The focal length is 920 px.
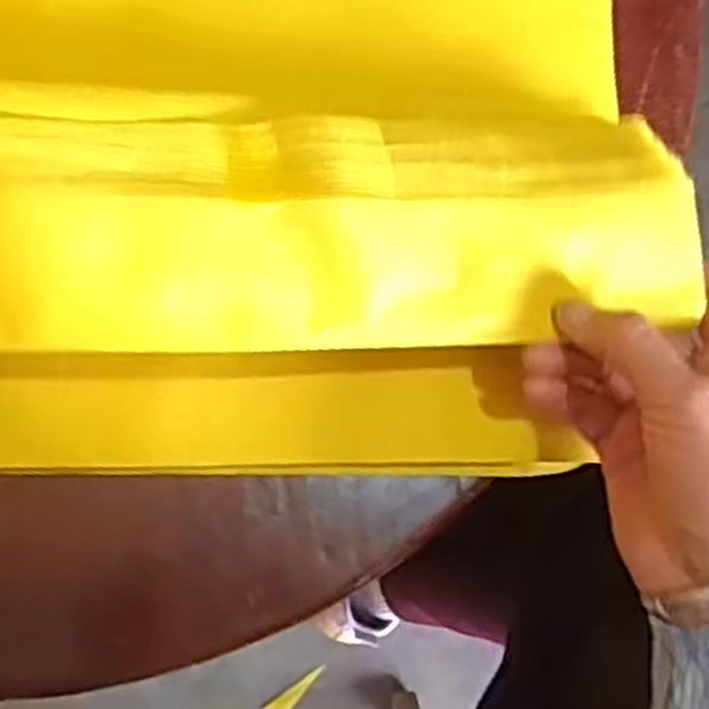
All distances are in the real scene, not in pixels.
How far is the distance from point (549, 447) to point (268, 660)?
55.6 centimetres

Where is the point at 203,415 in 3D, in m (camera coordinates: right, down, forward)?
(-0.072, 0.029, 0.427)

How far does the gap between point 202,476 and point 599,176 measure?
0.219 meters

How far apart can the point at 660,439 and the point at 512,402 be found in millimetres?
84

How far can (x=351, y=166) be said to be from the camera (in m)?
0.388

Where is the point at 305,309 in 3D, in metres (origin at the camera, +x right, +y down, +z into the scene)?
(-0.021, -0.018, 0.367)

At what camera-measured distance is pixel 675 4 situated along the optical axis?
500mm

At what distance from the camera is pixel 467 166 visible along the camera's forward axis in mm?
396

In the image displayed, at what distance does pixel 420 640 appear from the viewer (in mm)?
935

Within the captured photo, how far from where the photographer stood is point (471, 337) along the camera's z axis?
0.389 m

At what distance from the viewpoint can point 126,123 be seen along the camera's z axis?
0.372m

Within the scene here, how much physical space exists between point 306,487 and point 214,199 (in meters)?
0.153

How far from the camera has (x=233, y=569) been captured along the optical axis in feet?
1.432

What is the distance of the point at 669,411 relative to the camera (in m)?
0.365

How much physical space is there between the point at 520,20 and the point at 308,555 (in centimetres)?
28.2

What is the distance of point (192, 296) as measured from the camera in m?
0.353

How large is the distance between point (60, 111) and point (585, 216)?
0.221 m

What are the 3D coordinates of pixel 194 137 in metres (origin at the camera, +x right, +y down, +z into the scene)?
(-0.068, -0.092, 0.379)
